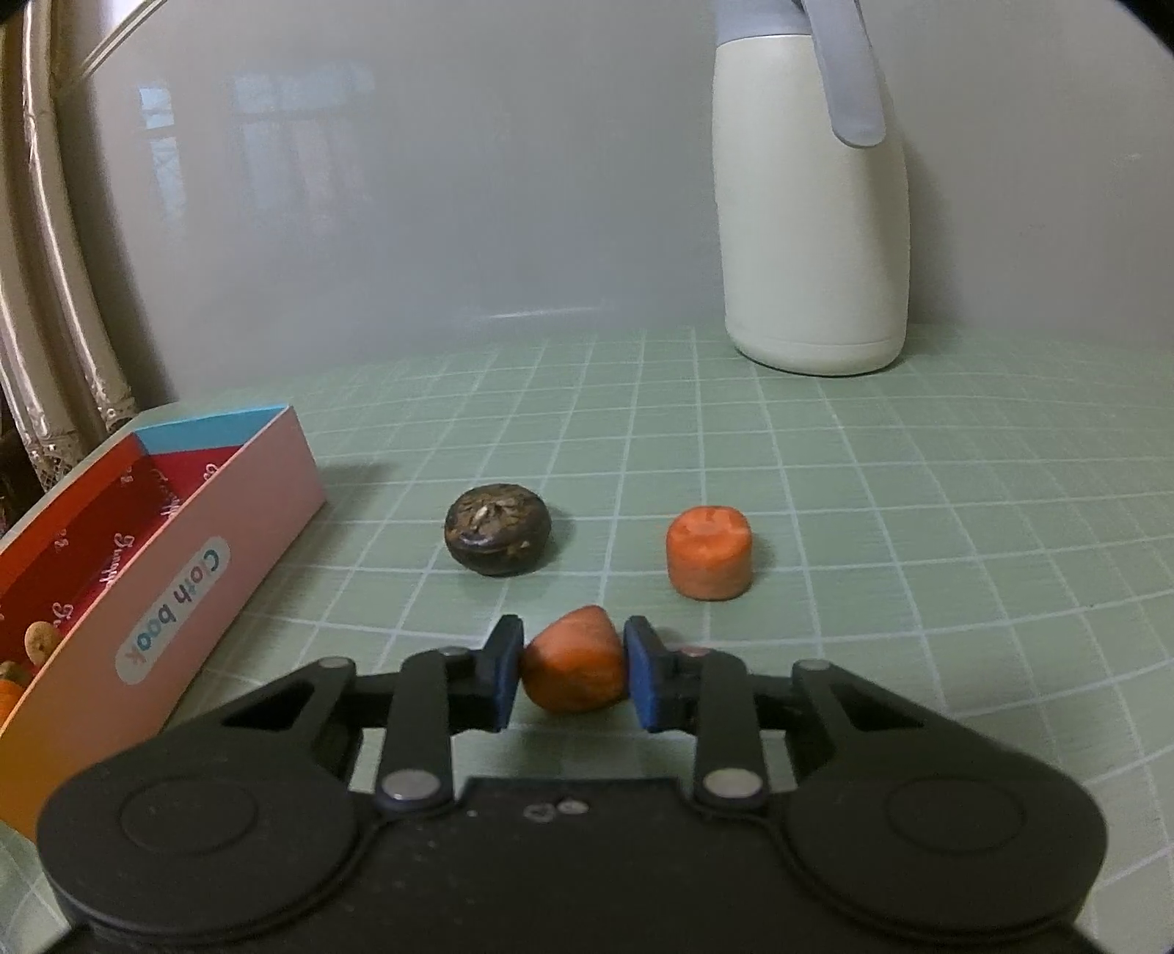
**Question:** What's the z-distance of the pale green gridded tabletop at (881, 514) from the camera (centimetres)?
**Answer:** 20.1cm

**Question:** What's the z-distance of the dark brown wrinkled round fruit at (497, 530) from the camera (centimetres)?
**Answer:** 20.2cm

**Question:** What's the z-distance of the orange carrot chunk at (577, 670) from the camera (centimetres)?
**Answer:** 12.7cm

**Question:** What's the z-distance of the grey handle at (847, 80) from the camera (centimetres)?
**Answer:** 17.1cm

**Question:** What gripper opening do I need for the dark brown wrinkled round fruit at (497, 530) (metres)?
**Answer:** 0.042m

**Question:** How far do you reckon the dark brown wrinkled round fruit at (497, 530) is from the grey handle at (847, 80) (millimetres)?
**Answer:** 258mm

